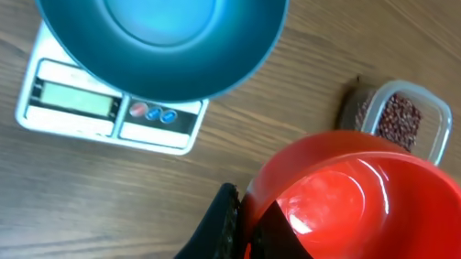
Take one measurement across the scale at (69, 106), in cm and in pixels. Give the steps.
Physical size ≈ 15.5 cm
Edges: (27, 71), (190, 148)
Apparent size = sqrt((190 - 27)^2 + (148 - 71)^2) = 180 px
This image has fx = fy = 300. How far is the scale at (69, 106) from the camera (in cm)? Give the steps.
Distance = focal length * physical size / apparent size = 300 * 15.5 / 180 = 25.8 cm
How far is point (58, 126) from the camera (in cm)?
25.0
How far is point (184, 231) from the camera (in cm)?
33.8
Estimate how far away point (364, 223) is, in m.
0.113
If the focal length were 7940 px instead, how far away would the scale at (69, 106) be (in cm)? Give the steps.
Distance = focal length * physical size / apparent size = 7940 * 15.5 / 180 = 683.7 cm
